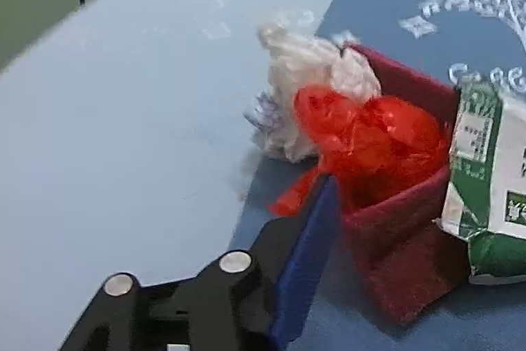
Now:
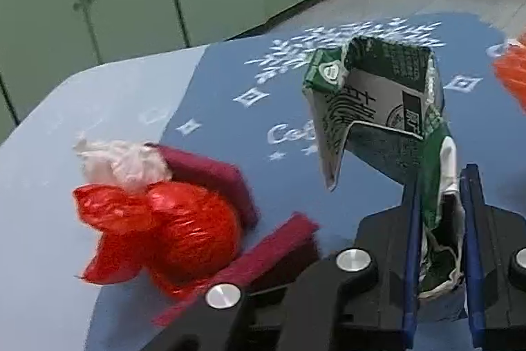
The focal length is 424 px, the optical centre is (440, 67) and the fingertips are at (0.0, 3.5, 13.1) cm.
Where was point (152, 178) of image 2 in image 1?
[368, 93]
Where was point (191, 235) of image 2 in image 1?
[423, 174]
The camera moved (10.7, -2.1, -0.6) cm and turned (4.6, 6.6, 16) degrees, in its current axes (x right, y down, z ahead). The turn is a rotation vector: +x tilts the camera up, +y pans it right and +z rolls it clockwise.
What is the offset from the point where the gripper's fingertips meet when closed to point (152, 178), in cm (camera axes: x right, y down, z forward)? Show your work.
In image 1: (368, 93)
Lens distortion: too large to triangulate
Depth by eye ≈ 17.9 cm
Right of the camera ≈ -15.1 cm
Down from the camera ≈ 5.8 cm
From the fingertips = (right, down, depth) - fingertips = (-15.1, 5.8, 17.9) - (0.0, 3.5, 13.1) = (-15.1, 2.3, 4.8) cm
Between the fingers? no
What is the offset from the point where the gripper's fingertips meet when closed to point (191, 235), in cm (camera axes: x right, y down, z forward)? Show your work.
In image 1: (423, 174)
Lens distortion: too large to triangulate
Depth by eye ≈ 16.5 cm
Right of the camera ≈ -11.9 cm
Down from the camera ≈ 8.0 cm
From the fingertips = (right, down, depth) - fingertips = (-11.9, 8.0, 16.5) - (0.0, 3.5, 13.1) = (-11.9, 4.5, 3.4) cm
Between the fingers? no
